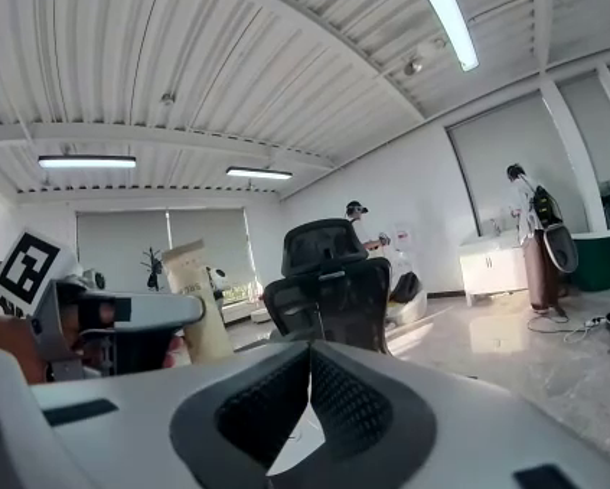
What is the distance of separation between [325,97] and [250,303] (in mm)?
3734

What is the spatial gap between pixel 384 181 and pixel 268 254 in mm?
2702

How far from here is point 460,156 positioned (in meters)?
2.657

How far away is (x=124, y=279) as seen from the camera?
3243 mm

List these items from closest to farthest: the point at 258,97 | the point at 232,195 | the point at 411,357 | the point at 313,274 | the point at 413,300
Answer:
the point at 313,274 → the point at 411,357 → the point at 258,97 → the point at 413,300 → the point at 232,195

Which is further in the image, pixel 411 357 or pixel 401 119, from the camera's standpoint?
pixel 401 119

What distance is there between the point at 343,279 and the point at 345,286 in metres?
0.031

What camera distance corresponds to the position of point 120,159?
2.049 m

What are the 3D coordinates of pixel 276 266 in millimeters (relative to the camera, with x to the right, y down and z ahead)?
(-610, 458, 4578)

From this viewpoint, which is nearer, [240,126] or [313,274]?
[313,274]

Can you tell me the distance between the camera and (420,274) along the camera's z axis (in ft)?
10.786

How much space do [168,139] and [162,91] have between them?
67.3cm

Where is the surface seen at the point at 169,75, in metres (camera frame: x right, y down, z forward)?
(-1.268, -1.528, 1.519)

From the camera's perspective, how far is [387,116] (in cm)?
285.0

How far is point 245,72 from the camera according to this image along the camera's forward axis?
1.752 m

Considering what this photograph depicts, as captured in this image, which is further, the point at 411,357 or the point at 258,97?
the point at 258,97

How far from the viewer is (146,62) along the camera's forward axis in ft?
4.228

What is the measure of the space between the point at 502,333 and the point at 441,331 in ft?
2.072

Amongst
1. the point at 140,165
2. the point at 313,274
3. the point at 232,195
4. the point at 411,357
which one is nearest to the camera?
the point at 313,274

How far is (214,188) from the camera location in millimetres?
4326

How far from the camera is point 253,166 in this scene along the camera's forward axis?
3771 mm

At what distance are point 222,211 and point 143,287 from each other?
2.111 meters

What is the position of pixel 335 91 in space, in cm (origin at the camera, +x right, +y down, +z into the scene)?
(34.1, -181.7, 224.2)
